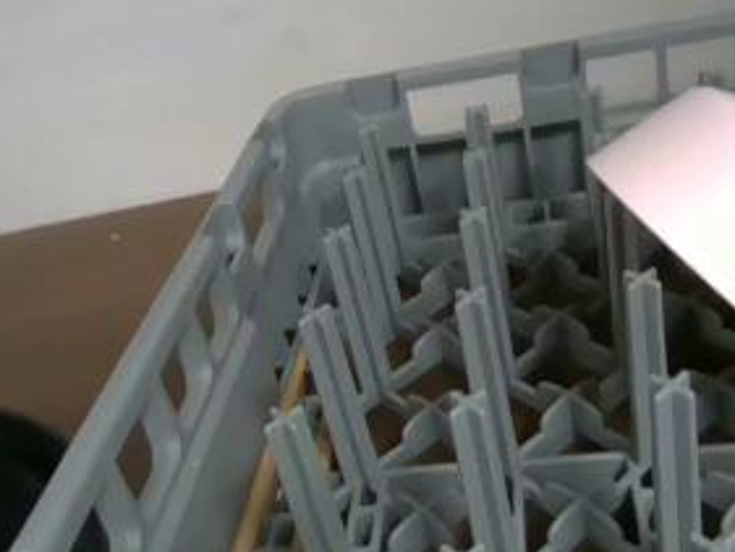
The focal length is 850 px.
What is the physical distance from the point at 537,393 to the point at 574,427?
2.2 cm

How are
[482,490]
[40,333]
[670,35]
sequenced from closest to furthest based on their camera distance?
1. [482,490]
2. [670,35]
3. [40,333]

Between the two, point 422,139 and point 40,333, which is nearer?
point 422,139

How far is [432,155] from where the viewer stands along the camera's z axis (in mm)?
489

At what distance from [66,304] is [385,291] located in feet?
0.792

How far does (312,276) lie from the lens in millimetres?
464

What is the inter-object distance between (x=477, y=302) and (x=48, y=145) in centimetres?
47.2

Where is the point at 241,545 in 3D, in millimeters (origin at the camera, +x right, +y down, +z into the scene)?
(-46, 99, 314)

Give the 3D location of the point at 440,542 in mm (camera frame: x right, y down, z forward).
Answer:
(26, 94, 302)

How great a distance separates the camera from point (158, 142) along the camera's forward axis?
0.639 m

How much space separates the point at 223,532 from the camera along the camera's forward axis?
307mm

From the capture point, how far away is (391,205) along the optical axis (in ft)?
1.598

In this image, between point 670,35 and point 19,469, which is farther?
point 670,35

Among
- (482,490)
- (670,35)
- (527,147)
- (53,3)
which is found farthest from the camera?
(53,3)

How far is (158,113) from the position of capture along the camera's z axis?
0.628 meters

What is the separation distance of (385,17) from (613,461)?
382 millimetres

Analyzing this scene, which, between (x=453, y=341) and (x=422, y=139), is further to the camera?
(x=422, y=139)

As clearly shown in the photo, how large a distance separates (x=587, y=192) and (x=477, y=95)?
0.087 metres

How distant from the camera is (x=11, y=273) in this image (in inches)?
24.12

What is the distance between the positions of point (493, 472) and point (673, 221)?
9.5cm

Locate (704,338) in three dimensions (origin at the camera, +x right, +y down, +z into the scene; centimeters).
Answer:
(14.4, 2.7, 36.5)

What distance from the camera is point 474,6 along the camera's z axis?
0.583m

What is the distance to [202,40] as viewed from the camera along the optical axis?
600mm
